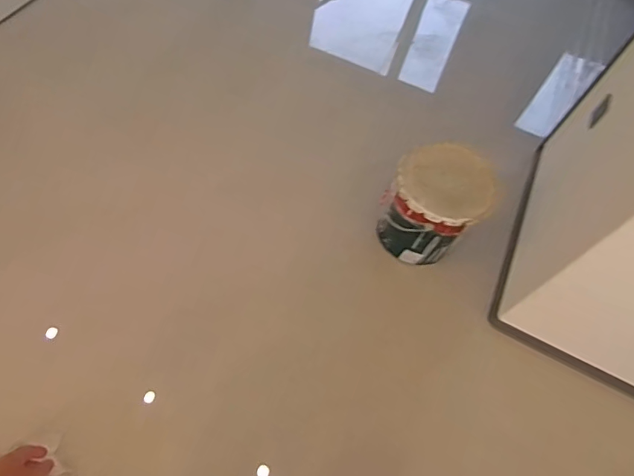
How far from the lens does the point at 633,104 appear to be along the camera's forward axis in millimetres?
1481

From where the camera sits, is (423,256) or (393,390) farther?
(423,256)

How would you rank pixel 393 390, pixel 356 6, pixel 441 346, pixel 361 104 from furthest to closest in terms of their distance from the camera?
pixel 356 6
pixel 361 104
pixel 441 346
pixel 393 390

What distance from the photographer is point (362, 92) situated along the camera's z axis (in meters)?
2.286

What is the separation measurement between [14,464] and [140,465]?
0.814 meters

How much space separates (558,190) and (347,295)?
79.0 cm

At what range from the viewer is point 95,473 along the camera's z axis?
1.286 metres

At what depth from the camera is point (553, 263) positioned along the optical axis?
157.9 centimetres

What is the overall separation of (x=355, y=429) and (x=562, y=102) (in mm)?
1818

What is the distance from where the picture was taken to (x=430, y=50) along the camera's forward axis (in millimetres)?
2680

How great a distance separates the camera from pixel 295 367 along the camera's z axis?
149.0cm

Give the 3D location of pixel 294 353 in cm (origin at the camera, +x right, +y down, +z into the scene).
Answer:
(-7.4, 35.1, 150.5)

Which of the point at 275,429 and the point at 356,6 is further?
the point at 356,6

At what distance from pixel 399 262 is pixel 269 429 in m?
0.670

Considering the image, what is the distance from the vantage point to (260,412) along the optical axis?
1459 mm

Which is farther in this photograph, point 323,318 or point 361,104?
point 361,104

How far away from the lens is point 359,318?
1.571 metres

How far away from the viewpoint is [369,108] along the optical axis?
7.317ft

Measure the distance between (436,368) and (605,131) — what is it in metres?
0.893

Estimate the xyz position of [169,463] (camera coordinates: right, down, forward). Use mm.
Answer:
(-419, 629, 1359)

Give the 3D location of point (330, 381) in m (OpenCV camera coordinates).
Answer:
(0.034, 0.417, 1.466)

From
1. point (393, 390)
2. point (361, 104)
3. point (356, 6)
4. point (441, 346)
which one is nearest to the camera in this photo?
point (393, 390)

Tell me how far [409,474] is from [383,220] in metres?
0.755
